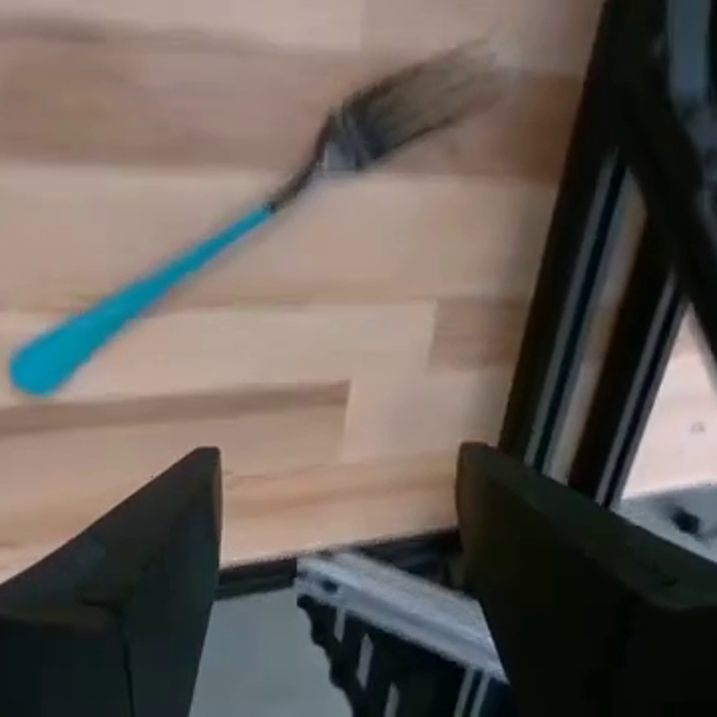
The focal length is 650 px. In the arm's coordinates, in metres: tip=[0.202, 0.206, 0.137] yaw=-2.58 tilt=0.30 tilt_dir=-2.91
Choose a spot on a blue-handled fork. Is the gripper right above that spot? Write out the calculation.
Blue-handled fork: pixel (224, 243)
Where the gripper would land: (190, 235)
Error right in the image ~ 0.012 m
Error up in the image ~ -0.004 m
Image right, in the arm's axes = (cos(yaw), sin(yaw)) = (cos(-2.58), sin(-2.58)) = (-0.846, -0.533)
Image up, in the arm's axes = (-sin(yaw), cos(yaw)) = (0.533, -0.846)
Move = error right * image right + error up * image up = 0.012 * (-0.846, -0.533) + (-0.004) * (0.533, -0.846) = (-0.012, -0.003) m
Goal = tip + move = (0.202, 0.206) + (-0.012, -0.003) = (0.190, 0.203) m
Length of the move = sqrt((-0.012)**2 + (-0.003)**2) = 0.012 m
Lined up (within 0.02 m)? 0.012 < 0.02, so yes
